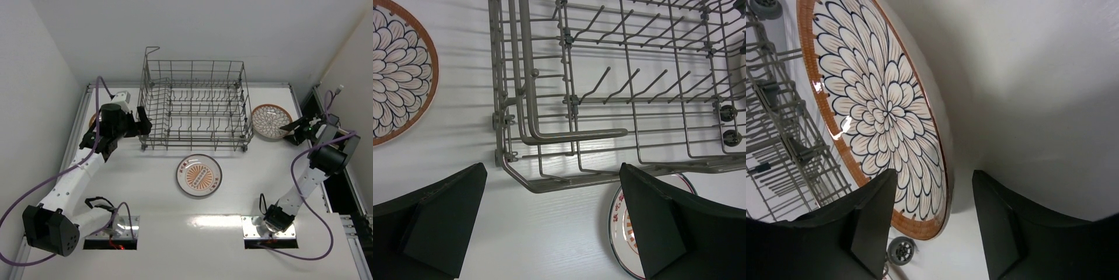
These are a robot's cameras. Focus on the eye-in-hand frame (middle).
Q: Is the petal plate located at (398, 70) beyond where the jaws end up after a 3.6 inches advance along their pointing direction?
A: yes
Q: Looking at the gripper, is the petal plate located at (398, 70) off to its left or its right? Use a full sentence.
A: For alignment with the petal plate located at (398, 70), the direction of travel is left.
